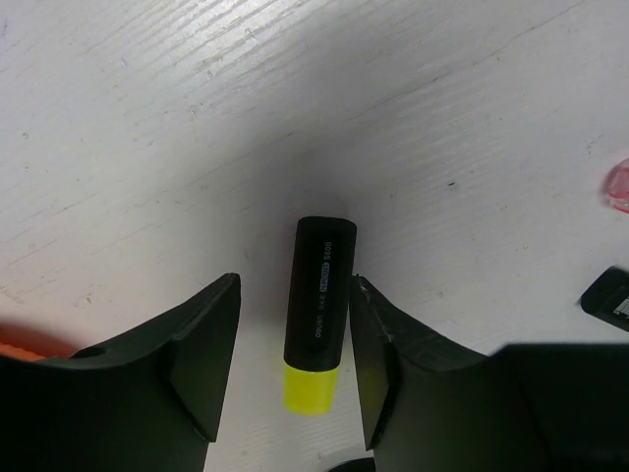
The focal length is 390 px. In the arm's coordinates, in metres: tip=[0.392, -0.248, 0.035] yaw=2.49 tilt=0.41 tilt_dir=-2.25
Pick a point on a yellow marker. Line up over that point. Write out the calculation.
Yellow marker: at (319, 315)
Going straight down, the gripper lands at: (294, 266)
Offset right in the picture ≈ 0.010 m
Offset up in the picture ≈ -0.024 m
Picture right, in the arm's axes = (cos(yaw), sin(yaw)) = (cos(2.49), sin(2.49)) = (-0.795, 0.606)
Picture up, in the arm's axes = (-sin(yaw), cos(yaw)) = (-0.606, -0.795)
Move = offset right · picture right + offset up · picture up = 0.010 · (-0.795, 0.606) + (-0.024) · (-0.606, -0.795) = (0.007, 0.025) m
New position = tip + move = (0.392, -0.248) + (0.007, 0.025) = (0.399, -0.223) m
Distance to move = √(0.007² + 0.025²) = 0.026 m
Lined up already (within 0.02 m)? 0.026 ≥ 0.02, so no
